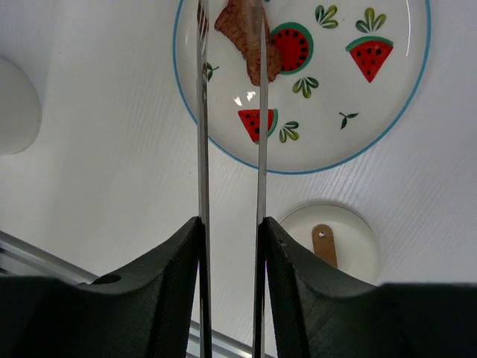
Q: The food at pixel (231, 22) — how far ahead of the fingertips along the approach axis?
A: 0.180 m in the pointing direction.
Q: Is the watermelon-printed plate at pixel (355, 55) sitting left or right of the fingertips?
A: I'm going with right.
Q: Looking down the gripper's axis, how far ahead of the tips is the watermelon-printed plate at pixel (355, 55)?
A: Estimated 0.155 m.
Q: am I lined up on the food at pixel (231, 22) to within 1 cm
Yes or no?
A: no
